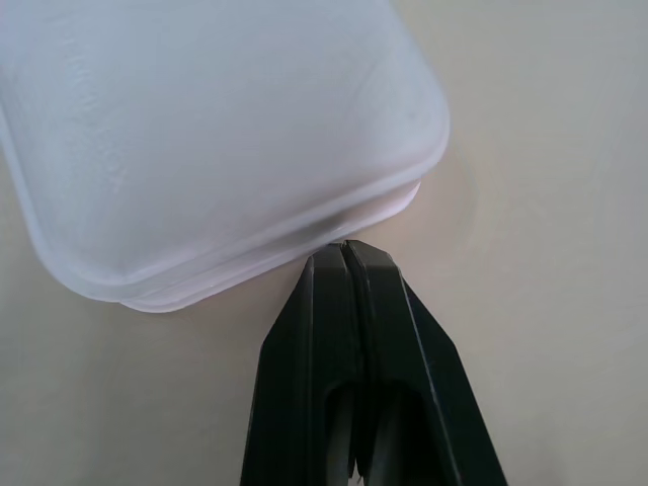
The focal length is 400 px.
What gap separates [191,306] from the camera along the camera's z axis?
92 millimetres

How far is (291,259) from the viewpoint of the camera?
0.09 meters

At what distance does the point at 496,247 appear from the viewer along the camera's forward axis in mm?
104

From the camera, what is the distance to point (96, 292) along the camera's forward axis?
84mm

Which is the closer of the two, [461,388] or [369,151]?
[461,388]

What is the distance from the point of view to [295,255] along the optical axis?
91 mm

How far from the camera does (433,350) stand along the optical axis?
0.06 m

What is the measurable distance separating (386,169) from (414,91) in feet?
0.07

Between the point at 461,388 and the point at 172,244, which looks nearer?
the point at 461,388

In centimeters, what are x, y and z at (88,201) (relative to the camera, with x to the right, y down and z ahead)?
(-4.8, -0.9, 8.3)

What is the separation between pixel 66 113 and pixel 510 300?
4.46 inches

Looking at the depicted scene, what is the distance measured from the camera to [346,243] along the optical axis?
0.07m

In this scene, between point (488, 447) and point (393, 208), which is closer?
point (488, 447)

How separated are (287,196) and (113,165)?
3.7cm

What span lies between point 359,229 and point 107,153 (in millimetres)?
58

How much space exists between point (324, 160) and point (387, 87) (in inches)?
0.92

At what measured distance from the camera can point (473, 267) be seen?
10.1 centimetres

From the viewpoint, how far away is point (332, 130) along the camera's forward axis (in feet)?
0.28

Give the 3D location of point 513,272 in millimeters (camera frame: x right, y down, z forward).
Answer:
(50, 8, 103)

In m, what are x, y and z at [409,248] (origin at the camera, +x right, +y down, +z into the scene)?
(0.023, 0.001, 0.099)
